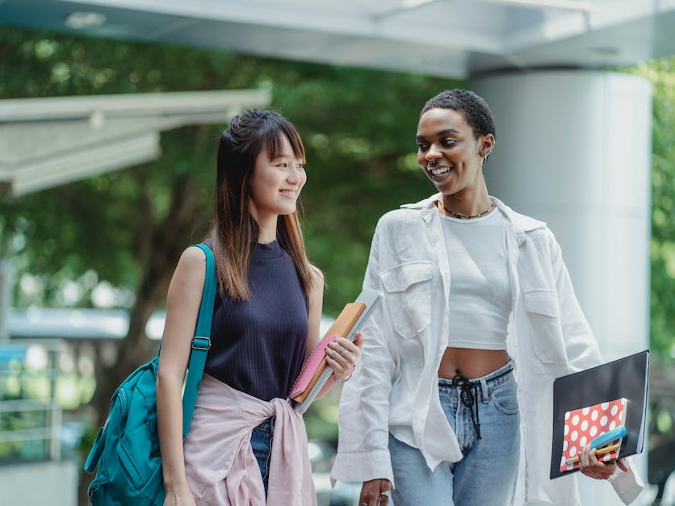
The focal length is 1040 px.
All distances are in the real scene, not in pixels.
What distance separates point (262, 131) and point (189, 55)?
8.41 m

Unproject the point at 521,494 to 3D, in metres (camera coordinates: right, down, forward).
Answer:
(0.65, 0.86, 3.69)

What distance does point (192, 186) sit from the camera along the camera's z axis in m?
13.3

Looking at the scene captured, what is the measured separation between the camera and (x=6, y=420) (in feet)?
36.6

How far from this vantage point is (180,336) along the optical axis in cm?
301

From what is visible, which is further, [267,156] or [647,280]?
[647,280]

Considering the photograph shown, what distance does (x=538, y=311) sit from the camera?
362 centimetres

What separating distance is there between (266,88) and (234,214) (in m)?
8.12

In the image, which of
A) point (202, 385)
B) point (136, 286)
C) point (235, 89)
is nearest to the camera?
point (202, 385)

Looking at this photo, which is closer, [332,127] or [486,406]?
[486,406]

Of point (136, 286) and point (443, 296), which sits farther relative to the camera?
point (136, 286)

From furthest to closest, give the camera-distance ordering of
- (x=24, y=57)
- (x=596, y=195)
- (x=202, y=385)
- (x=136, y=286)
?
1. (x=136, y=286)
2. (x=24, y=57)
3. (x=596, y=195)
4. (x=202, y=385)

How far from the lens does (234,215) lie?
3.21 metres

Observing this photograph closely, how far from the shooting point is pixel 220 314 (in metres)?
3.08

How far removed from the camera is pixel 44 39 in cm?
1032

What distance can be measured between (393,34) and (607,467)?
4521 millimetres

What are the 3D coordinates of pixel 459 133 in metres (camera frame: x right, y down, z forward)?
(0.41, -0.40, 3.51)

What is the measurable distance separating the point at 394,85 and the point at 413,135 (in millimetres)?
575

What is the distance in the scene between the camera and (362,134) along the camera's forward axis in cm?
1121

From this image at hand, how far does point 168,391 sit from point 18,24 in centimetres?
478

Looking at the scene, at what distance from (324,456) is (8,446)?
10.2 m

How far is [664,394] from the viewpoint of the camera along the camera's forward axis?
14925 millimetres

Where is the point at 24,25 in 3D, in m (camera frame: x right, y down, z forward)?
(-2.11, -1.54, 7.02)
